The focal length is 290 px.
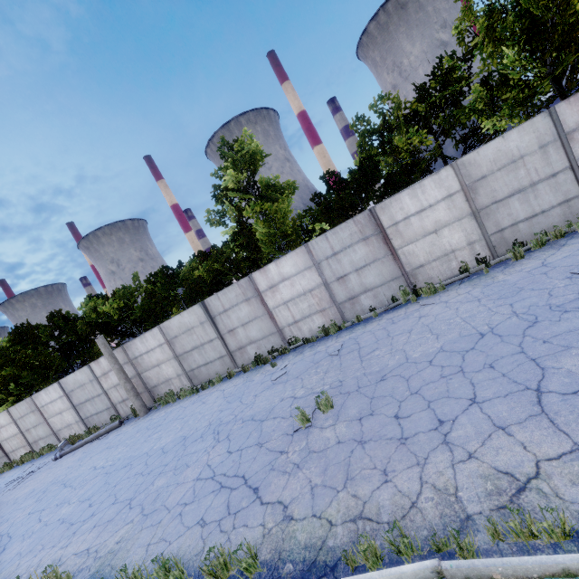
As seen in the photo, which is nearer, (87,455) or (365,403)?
(365,403)

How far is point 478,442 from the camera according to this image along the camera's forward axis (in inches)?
154

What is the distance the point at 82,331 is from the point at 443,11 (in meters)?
89.2

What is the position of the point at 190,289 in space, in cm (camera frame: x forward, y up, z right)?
(1725, 3, -590)

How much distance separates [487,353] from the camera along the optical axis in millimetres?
5602

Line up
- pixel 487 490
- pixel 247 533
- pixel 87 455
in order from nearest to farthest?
pixel 487 490 < pixel 247 533 < pixel 87 455

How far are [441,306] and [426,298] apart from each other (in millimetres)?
1228

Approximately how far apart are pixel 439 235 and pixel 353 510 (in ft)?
30.5

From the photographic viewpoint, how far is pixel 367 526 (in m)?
3.59

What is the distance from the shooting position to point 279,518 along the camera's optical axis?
440 cm

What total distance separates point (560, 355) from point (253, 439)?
6276mm

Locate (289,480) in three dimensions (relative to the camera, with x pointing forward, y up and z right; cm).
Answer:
(505, -334, 1)

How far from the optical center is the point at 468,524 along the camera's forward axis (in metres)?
3.07

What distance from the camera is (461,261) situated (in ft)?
34.0

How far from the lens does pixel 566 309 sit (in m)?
5.62

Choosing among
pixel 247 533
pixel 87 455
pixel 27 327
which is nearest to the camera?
pixel 247 533

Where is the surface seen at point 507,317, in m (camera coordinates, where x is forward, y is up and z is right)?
(6.41, -0.63, 4.81)

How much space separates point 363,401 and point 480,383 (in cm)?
225

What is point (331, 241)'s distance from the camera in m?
11.5

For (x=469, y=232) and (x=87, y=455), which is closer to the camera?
(x=469, y=232)

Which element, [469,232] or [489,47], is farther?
[489,47]

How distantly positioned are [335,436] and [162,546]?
359 cm

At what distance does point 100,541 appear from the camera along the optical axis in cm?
624
